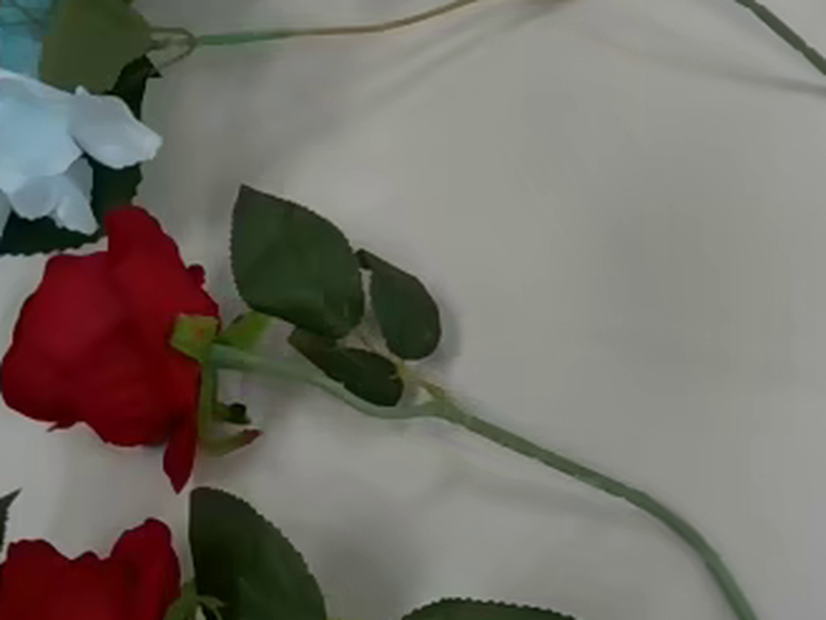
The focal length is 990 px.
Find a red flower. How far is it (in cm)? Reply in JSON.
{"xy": [104, 345], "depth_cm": 30.9}
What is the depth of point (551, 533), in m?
0.348
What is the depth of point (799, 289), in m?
0.403
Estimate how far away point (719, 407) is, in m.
0.375
